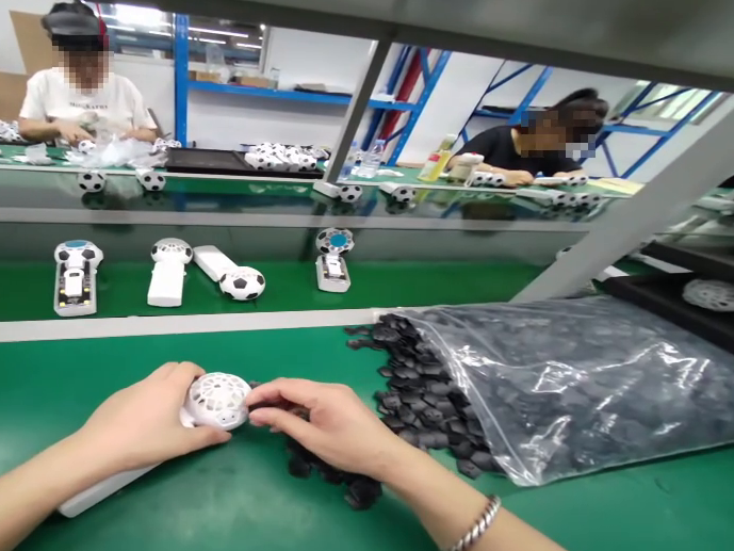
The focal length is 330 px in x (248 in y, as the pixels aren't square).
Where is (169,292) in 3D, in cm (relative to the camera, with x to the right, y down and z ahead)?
(-25.4, 2.8, 39.2)

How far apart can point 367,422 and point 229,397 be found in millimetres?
112

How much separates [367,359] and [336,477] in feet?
0.582

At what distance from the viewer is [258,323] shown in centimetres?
42.3

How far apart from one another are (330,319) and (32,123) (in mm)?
1397

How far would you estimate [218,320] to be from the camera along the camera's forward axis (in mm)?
403

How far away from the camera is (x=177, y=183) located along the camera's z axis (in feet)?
9.154

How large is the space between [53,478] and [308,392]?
0.176 m

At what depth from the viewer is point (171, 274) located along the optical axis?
1.375ft

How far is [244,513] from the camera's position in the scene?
0.732ft

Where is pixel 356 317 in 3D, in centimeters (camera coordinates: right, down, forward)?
(-1.5, 7.6, 48.4)

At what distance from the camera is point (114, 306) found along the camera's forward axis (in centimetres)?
37.4

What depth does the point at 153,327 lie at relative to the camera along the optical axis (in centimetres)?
35.8

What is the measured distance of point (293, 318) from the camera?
0.449 metres

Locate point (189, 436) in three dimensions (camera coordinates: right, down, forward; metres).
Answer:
(-0.122, 0.157, 0.208)

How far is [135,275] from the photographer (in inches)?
18.80
